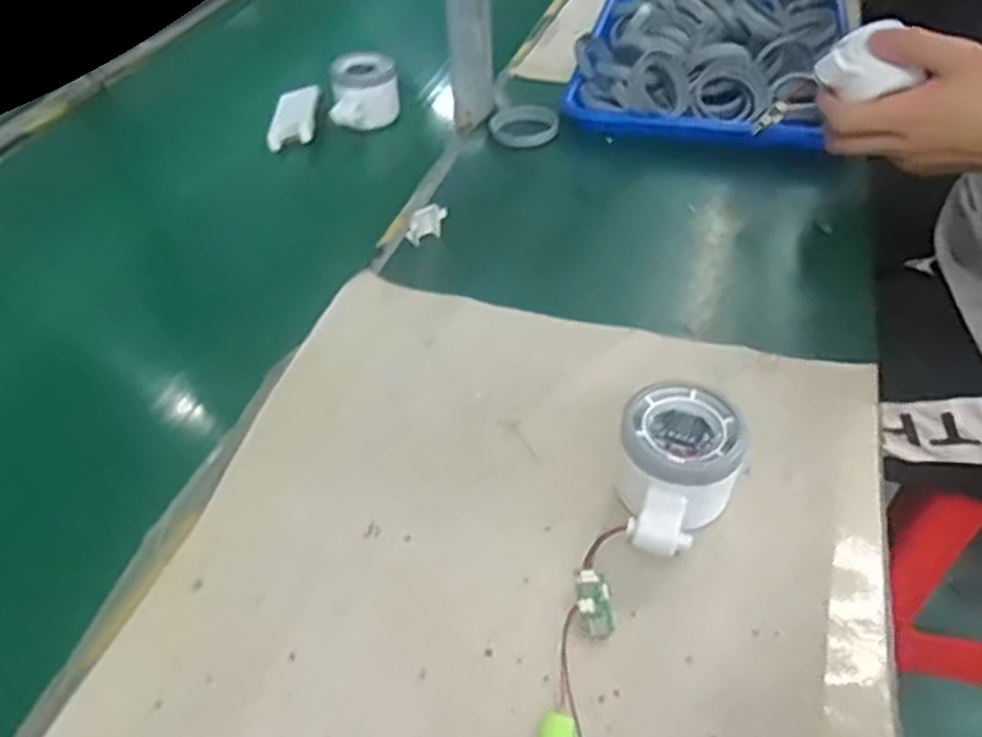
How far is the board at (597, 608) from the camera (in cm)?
35.5
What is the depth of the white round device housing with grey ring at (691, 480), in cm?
38.3
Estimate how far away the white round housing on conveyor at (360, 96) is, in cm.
72.8
